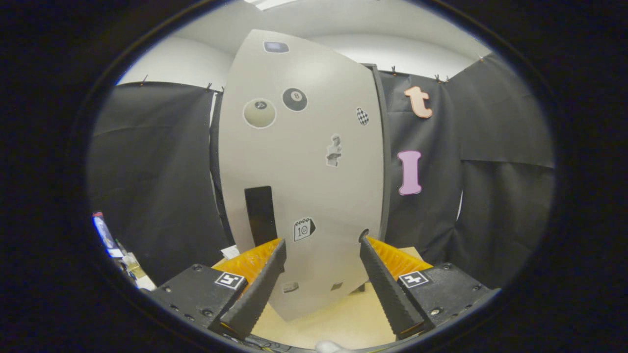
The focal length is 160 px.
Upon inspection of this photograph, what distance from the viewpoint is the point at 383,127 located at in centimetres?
36.7

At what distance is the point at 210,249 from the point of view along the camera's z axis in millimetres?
882

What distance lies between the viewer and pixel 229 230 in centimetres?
105.6

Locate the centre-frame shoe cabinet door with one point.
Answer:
(304, 161)

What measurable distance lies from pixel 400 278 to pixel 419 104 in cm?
117.6

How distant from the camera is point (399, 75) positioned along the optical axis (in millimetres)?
801

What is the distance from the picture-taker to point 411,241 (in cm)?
93.9

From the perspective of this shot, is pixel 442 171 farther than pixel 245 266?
Yes

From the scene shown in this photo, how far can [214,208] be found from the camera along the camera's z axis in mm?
995

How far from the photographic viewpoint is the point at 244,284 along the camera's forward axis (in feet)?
0.214

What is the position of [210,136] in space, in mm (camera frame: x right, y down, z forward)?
(-883, -389, 1021)

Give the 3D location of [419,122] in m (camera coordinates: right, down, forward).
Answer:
(0.666, -0.421, 0.829)

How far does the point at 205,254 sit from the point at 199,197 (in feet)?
1.710

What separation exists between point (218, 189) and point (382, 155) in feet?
3.798

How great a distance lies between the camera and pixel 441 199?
0.845 meters

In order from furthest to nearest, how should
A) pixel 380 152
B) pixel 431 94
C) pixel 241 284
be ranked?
1. pixel 431 94
2. pixel 380 152
3. pixel 241 284

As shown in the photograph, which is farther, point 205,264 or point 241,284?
point 205,264

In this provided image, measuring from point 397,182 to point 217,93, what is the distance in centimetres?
167.4
